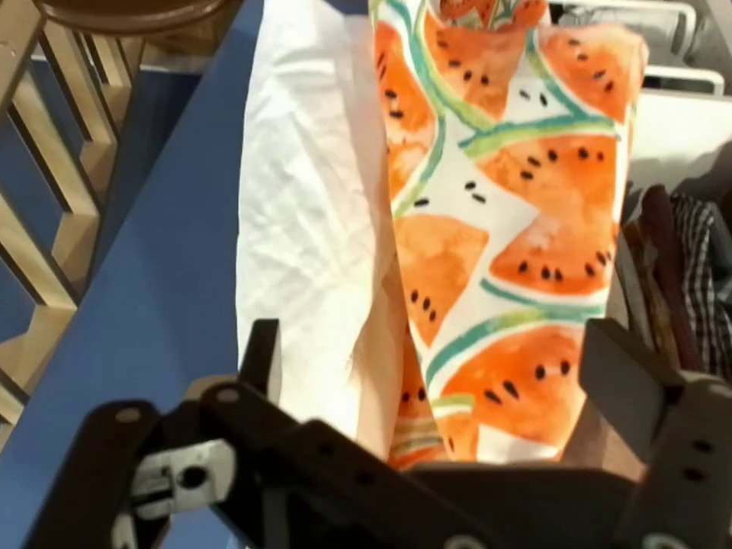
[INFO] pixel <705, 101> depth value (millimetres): 744
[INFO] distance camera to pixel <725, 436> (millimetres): 101
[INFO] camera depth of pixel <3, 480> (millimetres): 262
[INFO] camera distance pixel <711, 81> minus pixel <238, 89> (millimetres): 370
